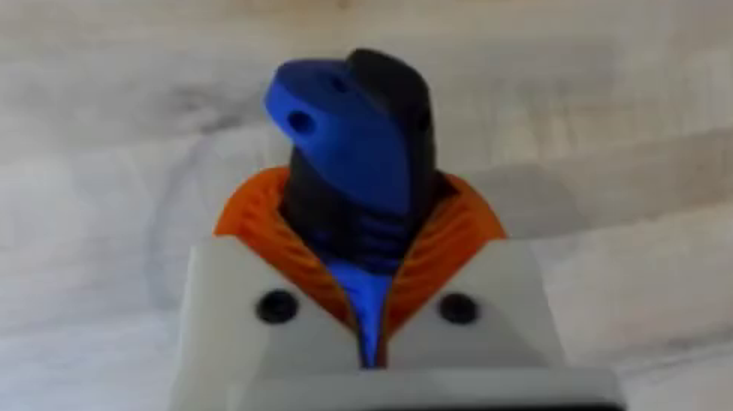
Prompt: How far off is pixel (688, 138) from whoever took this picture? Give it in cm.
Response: 36.3

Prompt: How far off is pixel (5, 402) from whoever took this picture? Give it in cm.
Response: 32.0

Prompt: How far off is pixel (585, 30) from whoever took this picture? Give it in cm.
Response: 34.9

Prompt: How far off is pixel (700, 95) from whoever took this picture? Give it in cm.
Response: 36.2

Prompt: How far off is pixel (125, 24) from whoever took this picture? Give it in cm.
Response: 31.6

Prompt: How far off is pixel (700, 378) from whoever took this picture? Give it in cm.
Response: 37.1

